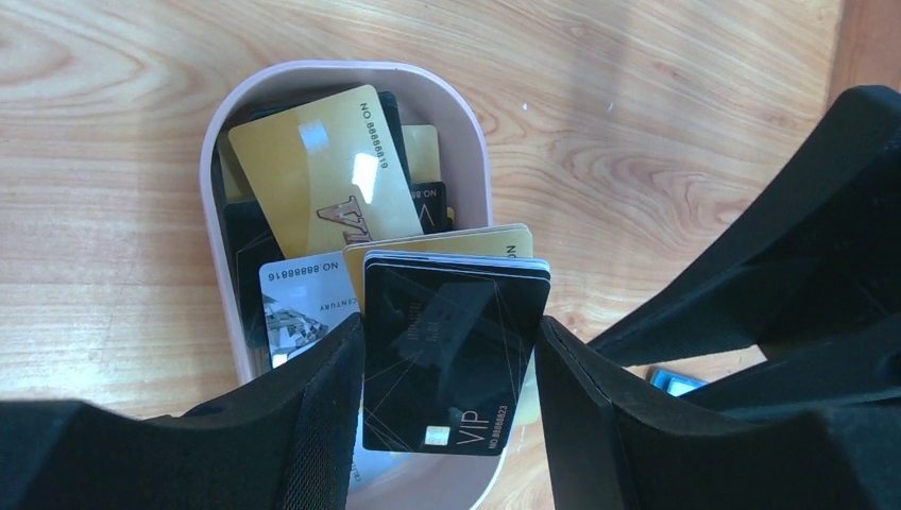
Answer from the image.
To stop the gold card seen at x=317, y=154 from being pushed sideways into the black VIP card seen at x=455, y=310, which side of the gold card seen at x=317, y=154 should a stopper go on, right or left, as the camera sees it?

right

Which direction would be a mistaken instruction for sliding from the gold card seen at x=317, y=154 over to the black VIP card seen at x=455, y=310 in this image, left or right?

left

